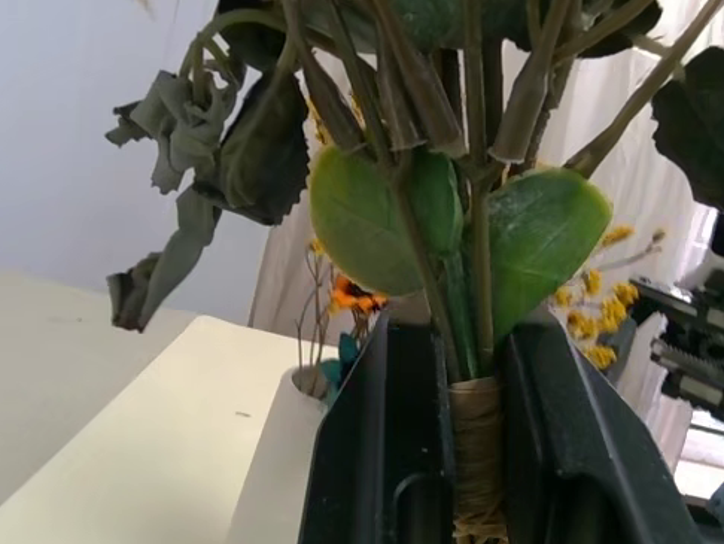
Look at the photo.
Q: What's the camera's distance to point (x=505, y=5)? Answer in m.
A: 0.071 metres
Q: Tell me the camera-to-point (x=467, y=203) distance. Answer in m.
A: 0.078 metres
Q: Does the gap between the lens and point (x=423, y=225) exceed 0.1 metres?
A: No
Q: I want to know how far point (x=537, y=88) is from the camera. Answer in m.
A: 0.070 metres
